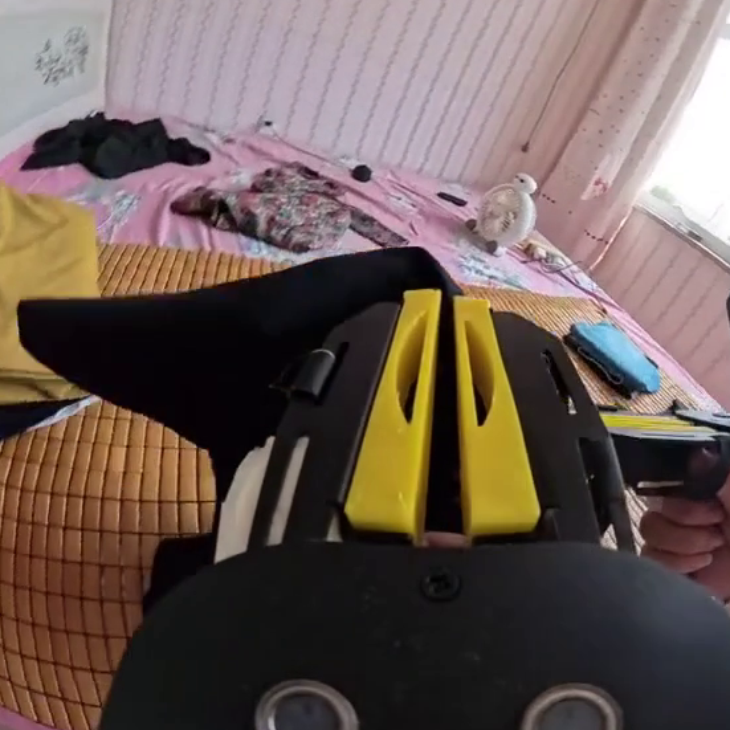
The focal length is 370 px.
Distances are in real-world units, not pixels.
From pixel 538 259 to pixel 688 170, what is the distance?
113.5cm

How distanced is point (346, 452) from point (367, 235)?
1.01m

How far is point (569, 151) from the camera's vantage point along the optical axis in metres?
1.73

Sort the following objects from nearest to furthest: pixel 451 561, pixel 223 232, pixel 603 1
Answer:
pixel 451 561 → pixel 223 232 → pixel 603 1

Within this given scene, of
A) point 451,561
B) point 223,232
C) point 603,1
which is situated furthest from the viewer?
point 603,1

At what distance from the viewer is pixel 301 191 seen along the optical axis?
1004mm

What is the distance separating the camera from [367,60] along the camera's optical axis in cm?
129.8

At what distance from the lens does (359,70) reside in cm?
133.4

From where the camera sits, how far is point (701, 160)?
1156 millimetres

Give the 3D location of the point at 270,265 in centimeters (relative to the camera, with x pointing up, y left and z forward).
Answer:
(20.1, 20.4, 76.7)

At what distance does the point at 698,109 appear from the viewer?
3.534ft

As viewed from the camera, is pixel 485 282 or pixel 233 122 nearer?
pixel 485 282

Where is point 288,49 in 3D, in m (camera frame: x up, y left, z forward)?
(1.280, 0.410, 1.209)

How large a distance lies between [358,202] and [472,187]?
95.9 cm

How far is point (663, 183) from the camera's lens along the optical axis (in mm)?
1379

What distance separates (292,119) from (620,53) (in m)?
1.82

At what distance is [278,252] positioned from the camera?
2.686 feet

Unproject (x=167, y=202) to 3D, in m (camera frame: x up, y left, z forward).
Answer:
(0.370, 0.511, 0.818)

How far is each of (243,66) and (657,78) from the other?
2.00m

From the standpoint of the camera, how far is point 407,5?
43.59 inches

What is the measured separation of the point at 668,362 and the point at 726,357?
562 millimetres

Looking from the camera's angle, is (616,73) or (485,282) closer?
(485,282)

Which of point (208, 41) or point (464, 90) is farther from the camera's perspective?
point (464, 90)
